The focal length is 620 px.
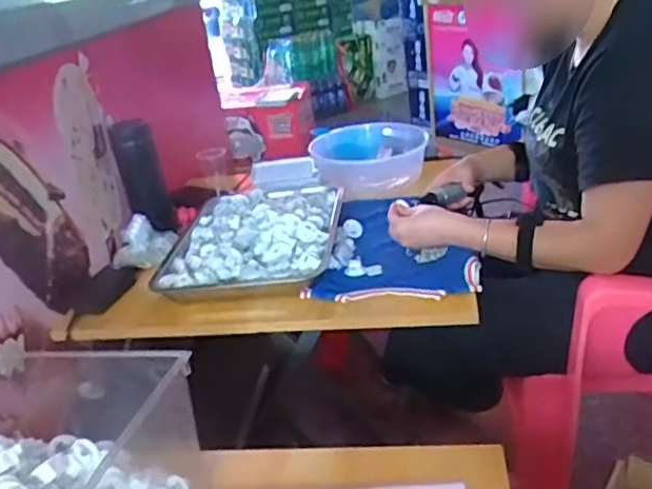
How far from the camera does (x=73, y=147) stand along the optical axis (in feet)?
3.366

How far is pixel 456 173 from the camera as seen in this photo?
1.150 m

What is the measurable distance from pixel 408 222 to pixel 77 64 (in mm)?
586

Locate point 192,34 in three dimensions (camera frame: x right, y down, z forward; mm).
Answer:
(-325, -512, 1531)

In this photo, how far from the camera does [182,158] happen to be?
185.4cm

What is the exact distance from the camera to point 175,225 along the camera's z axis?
1.209 meters

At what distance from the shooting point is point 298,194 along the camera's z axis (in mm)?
1171

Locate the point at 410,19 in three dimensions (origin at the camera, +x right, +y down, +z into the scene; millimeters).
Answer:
(330, -879, 2415)

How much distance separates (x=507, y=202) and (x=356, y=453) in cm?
78.5

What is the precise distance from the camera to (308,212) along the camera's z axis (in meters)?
1.032

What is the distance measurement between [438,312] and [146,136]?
0.596 meters

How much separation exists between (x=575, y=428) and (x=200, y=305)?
68.2 cm

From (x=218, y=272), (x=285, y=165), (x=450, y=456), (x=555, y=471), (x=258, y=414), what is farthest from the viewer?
(x=258, y=414)

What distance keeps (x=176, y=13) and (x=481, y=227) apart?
3.157 ft

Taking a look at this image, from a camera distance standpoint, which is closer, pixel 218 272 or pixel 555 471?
pixel 218 272

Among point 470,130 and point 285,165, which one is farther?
point 470,130

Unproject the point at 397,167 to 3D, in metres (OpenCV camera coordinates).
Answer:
(0.144, -0.155, 1.239)

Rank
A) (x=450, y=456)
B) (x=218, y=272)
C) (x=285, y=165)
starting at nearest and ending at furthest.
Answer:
1. (x=450, y=456)
2. (x=218, y=272)
3. (x=285, y=165)

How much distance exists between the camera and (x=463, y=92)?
2312 mm

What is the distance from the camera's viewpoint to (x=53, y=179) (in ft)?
3.179

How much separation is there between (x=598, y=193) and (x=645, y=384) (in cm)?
35.8

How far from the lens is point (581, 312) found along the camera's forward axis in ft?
2.929

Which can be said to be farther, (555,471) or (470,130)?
(470,130)
